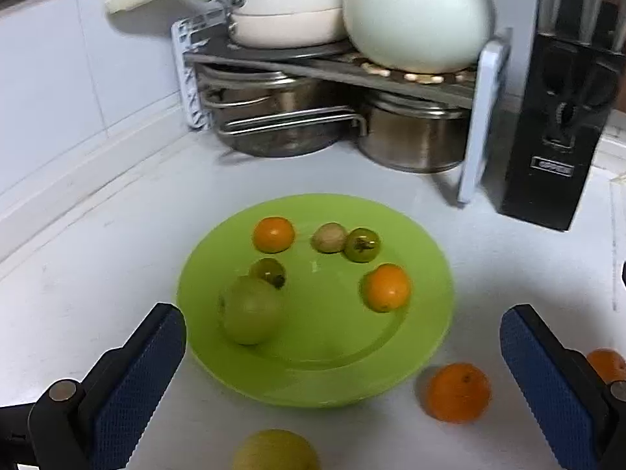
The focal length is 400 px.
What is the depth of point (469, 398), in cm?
21.3
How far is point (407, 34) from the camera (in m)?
0.334
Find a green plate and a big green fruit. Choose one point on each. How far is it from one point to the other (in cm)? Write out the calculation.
Green plate: at (338, 351), depth ≈ 27.1 cm
Big green fruit: at (251, 307), depth ≈ 25.7 cm
Difference in the image plane ≈ 6.9 cm
Depth difference = 27.1 - 25.7 = 1.4 cm
Total distance = √(difference in the image plane² + depth difference²) = √(6.9² + 1.4²) = 7.0 cm
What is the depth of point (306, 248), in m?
0.360
